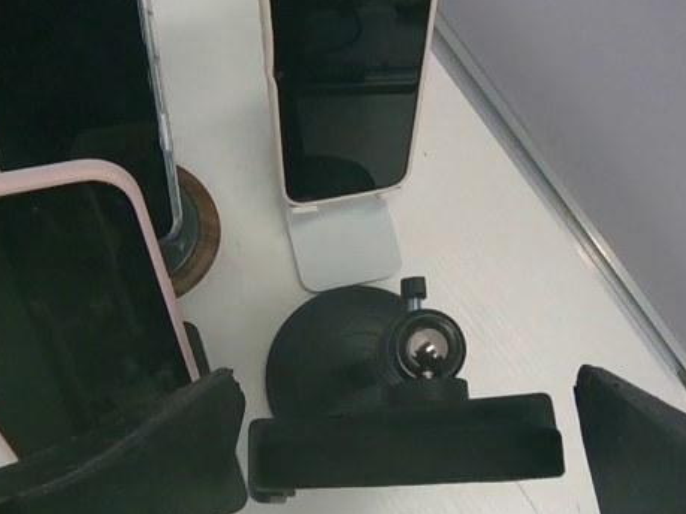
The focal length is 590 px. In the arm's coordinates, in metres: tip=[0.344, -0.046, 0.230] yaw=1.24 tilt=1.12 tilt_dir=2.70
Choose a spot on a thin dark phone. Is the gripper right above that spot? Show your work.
Thin dark phone: at (350, 9)
Where the gripper would land: (338, 419)
Gap right in the image ≈ -0.013 m, after correcting for the viewing angle (in raw pixels, the point is right of the landing spot)
Gap up in the image ≈ 0.160 m
Image right, in the arm's axes = (cos(yaw), sin(yaw)) = (cos(1.24), sin(1.24)) = (0.325, 0.946)
Image up, in the arm's axes = (-sin(yaw), cos(yaw)) = (-0.946, 0.325)
Move = gap right × image right + gap up × image up = -0.013 × (0.325, 0.946) + 0.160 × (-0.946, 0.325) = (-0.156, 0.040) m
New position = tip + move = (0.344, -0.046) + (-0.156, 0.040) = (0.188, -0.006) m
Length of the move = √((-0.156)² + 0.040²) = 0.161 m
Lined up (within 0.02 m)? 0.161 ≥ 0.02, so no
